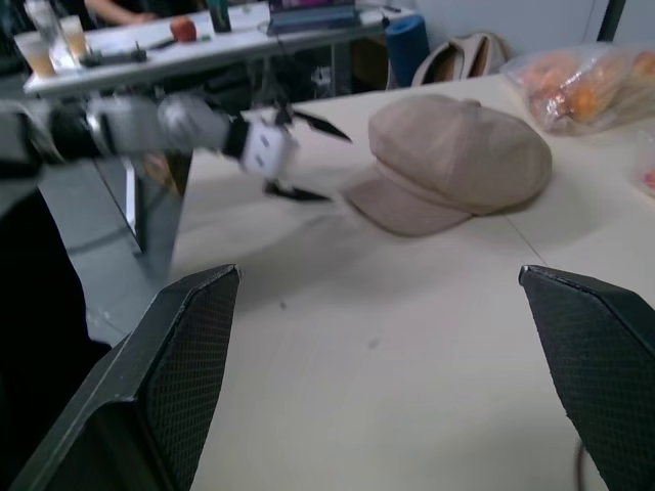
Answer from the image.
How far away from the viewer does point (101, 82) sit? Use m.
Roughly 0.995 m from the viewpoint.

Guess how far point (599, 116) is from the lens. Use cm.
60.8 cm or so.

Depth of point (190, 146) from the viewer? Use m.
Estimated at 0.427 m.

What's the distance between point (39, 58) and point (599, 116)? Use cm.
About 120.4 cm, straight-line.

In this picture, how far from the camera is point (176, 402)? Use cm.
Estimated at 6.5 cm.

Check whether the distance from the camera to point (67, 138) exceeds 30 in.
no

